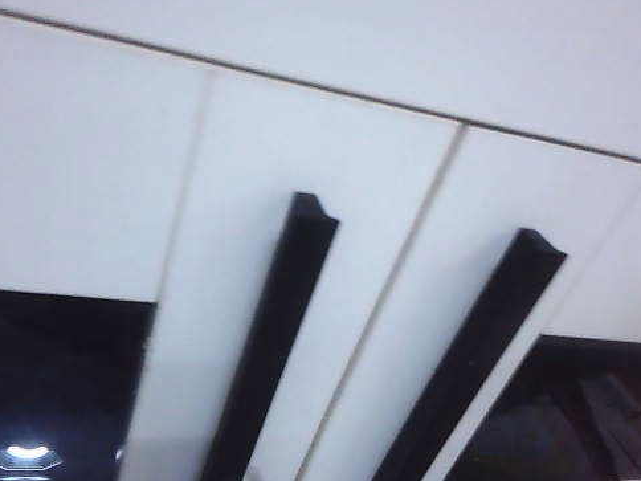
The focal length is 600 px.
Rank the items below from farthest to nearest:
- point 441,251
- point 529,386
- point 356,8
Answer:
point 529,386 > point 441,251 > point 356,8

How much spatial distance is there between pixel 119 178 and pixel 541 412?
0.199 m

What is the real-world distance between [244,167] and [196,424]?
0.095 metres

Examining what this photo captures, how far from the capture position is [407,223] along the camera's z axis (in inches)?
7.00

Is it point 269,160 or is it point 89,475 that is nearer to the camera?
point 269,160

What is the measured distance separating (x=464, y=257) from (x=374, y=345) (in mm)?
42

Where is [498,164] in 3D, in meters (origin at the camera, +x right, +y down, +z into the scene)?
(0.051, -0.022, 0.175)

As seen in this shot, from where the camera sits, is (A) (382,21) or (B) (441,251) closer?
(A) (382,21)

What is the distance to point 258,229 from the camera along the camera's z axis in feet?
0.538

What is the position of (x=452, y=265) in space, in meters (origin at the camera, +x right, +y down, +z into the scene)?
(0.041, 0.008, 0.191)

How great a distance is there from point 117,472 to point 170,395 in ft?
0.129

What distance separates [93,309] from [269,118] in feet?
0.235

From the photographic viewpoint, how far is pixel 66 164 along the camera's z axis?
0.457 feet

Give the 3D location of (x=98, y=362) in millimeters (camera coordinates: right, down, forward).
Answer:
(-65, 36, 174)

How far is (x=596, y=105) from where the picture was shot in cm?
17.3

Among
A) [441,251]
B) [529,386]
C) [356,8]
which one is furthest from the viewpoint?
[529,386]

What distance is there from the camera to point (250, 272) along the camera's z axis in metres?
0.171

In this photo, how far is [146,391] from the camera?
7.26 inches

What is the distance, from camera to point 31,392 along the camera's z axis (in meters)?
0.174

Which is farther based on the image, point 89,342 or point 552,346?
point 552,346

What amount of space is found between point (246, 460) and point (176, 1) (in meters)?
0.141

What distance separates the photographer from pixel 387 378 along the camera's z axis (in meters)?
0.212

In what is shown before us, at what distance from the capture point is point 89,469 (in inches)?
7.79
